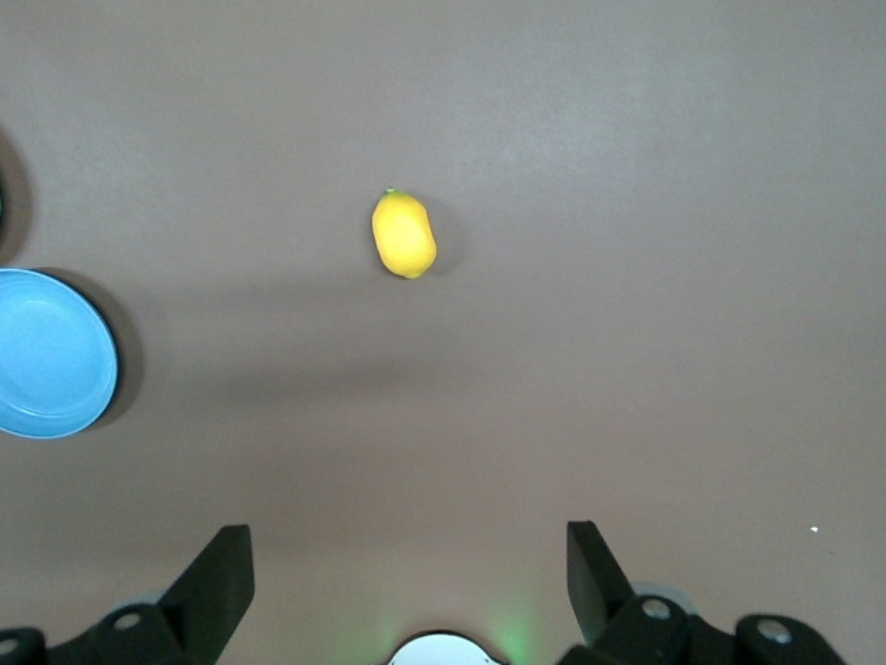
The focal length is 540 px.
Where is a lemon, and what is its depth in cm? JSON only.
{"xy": [402, 225], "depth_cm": 51.5}
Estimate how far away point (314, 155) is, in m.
0.56
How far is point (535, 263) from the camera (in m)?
0.58
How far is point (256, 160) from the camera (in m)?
0.56
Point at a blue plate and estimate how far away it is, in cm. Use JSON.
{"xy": [57, 342], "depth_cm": 60.6}
